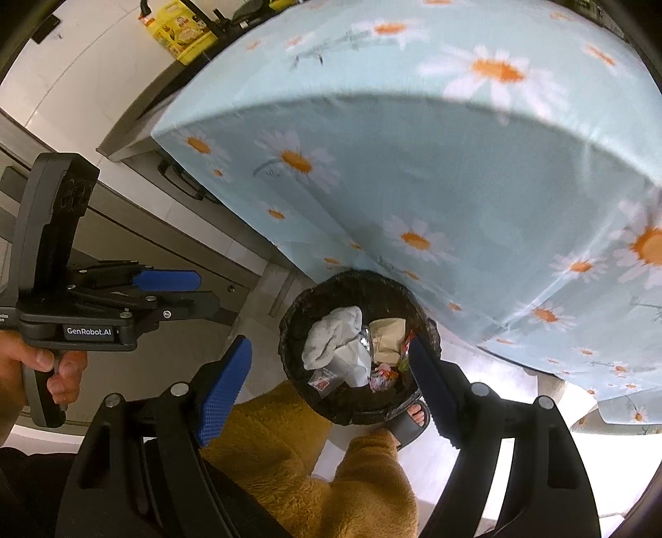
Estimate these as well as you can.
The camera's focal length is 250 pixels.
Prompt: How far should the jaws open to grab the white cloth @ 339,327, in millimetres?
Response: 60 mm

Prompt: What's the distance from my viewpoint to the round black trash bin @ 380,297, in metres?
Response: 0.428 m

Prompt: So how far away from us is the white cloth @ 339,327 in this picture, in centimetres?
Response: 43.7 cm

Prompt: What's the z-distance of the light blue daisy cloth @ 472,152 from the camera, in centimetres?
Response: 7.3 cm

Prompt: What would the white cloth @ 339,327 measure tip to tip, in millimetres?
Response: 139 mm

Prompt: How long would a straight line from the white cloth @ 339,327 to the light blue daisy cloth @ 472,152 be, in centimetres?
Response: 39.0 cm

